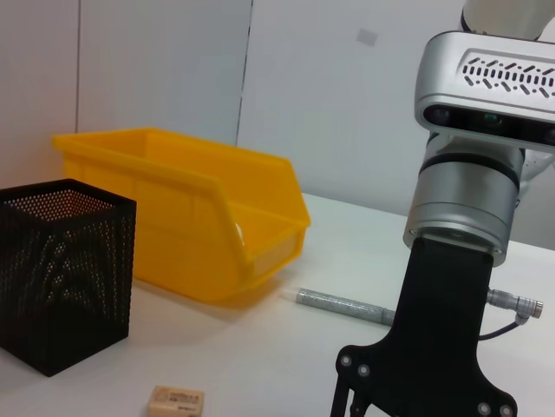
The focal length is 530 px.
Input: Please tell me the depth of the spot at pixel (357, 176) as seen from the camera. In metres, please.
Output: approx. 0.897 metres
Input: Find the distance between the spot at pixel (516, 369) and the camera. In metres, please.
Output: approx. 0.446 metres
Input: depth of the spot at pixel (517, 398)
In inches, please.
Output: approx. 16.0 inches
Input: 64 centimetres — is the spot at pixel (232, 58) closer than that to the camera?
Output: nope
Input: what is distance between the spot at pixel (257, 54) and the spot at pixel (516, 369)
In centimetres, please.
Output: approx. 64.4 centimetres
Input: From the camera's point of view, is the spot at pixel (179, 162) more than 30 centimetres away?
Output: yep
